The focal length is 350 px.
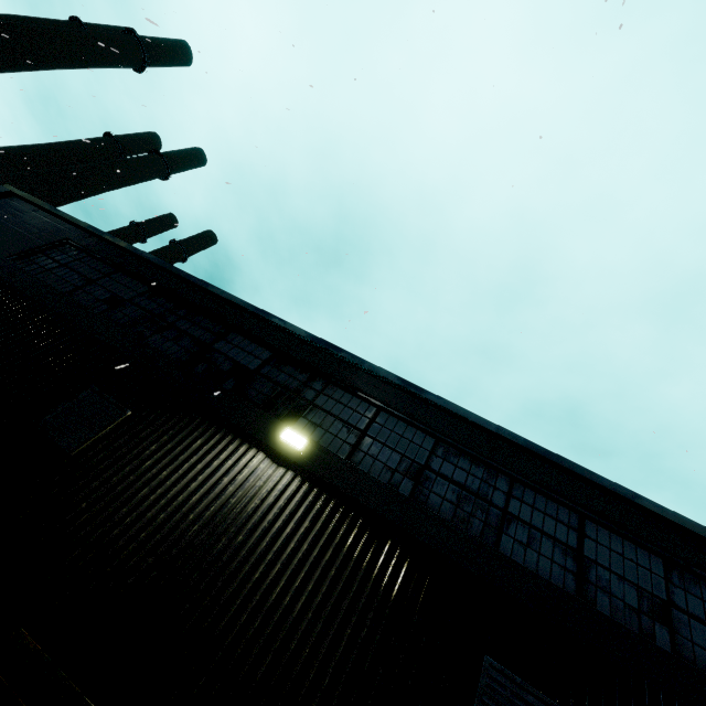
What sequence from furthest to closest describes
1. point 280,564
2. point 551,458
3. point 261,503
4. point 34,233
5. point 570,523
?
1. point 34,233
2. point 551,458
3. point 570,523
4. point 261,503
5. point 280,564

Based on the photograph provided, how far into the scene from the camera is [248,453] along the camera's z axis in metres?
5.84

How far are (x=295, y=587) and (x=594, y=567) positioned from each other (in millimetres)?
4516

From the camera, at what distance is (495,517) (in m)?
5.76

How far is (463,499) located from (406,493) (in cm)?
98

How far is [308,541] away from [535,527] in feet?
12.0

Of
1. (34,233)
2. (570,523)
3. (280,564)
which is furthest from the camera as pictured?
(34,233)

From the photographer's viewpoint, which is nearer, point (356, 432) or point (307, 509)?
point (307, 509)

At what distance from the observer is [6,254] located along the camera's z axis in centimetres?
893

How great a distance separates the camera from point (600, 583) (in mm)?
5246

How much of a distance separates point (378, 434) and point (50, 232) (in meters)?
10.8

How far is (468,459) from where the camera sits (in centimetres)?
650

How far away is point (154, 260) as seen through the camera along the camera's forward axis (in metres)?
9.36

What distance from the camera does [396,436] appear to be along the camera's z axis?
21.9 ft

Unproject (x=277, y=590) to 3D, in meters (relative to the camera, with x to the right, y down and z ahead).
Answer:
(-0.97, 3.05, 4.52)

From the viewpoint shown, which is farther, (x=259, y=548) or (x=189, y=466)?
(x=189, y=466)

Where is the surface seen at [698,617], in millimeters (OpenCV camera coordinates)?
(4979, 3804, 5082)

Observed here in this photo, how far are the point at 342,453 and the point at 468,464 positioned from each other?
230 centimetres

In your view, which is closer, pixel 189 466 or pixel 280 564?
pixel 280 564

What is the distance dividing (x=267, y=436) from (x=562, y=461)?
5.30 m

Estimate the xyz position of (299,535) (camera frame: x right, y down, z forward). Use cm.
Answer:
(-76, 260, 504)

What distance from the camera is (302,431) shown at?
6461 mm

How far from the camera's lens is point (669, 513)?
5.91 m
